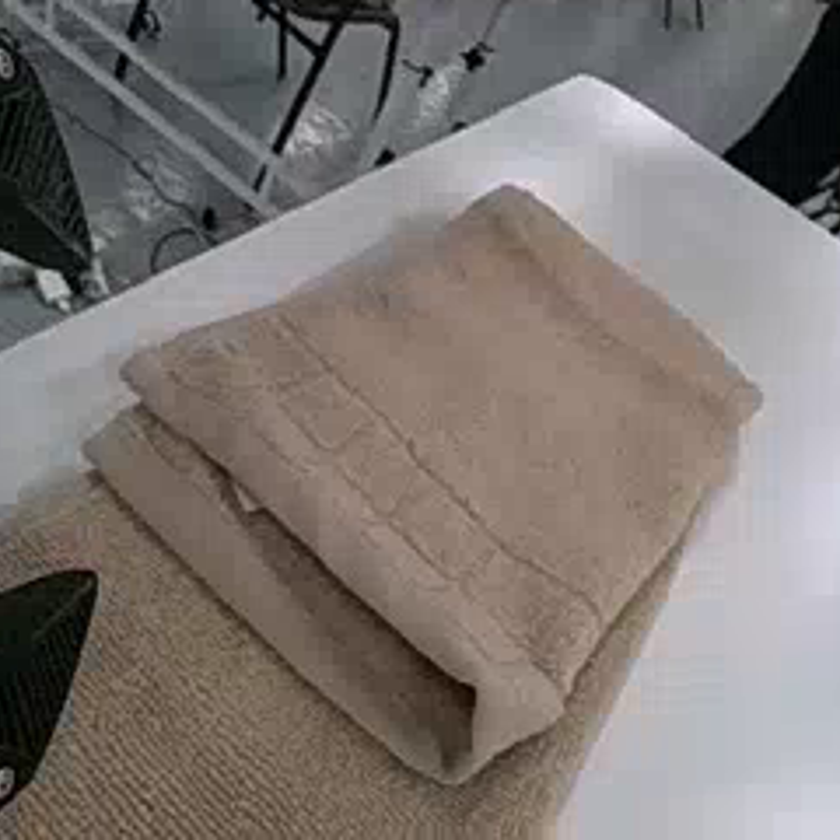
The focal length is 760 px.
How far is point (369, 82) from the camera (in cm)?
242.5
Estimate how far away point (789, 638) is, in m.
0.31
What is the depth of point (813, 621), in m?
0.32
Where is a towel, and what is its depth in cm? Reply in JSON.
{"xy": [502, 404], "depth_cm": 31.1}
